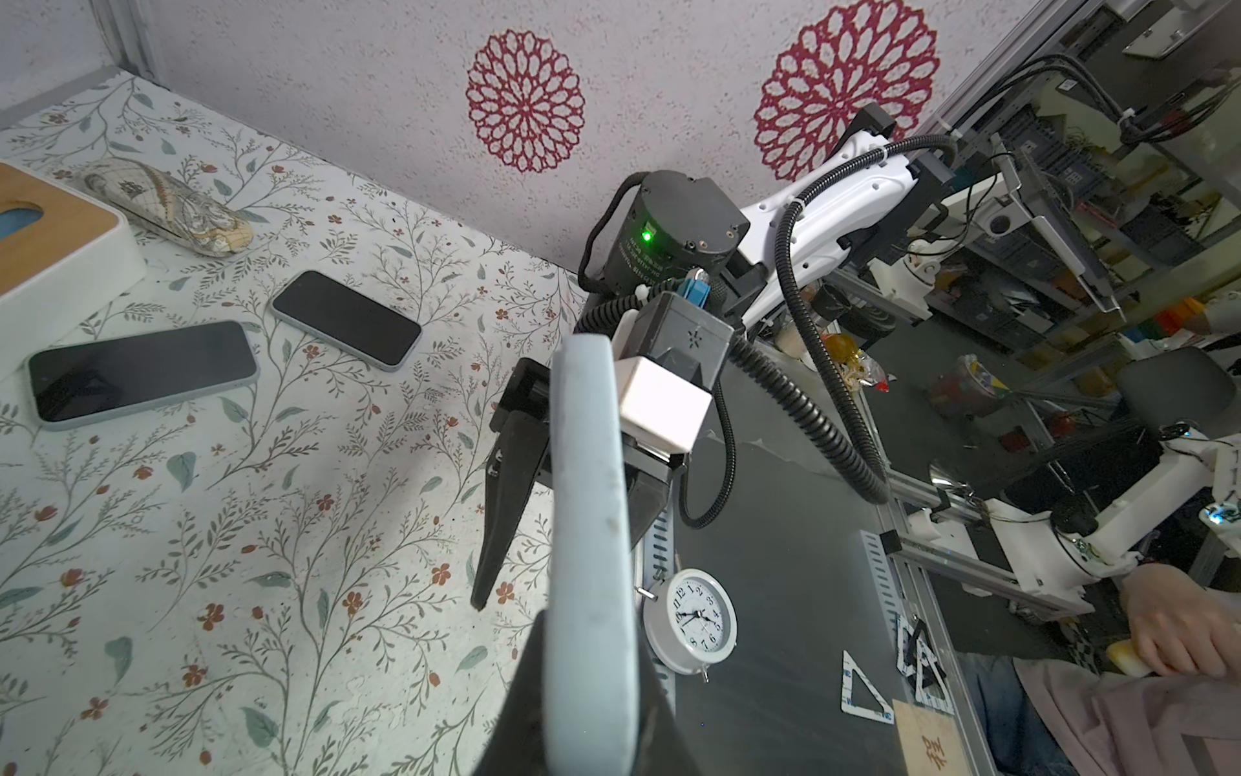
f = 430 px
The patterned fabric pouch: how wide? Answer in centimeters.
around 5.8 centimeters

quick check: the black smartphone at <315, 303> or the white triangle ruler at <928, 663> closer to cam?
the black smartphone

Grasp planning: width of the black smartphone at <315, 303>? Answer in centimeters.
around 7.0 centimeters

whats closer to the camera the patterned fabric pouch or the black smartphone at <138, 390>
the black smartphone

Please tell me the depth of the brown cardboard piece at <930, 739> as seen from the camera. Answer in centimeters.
around 51.7 centimeters

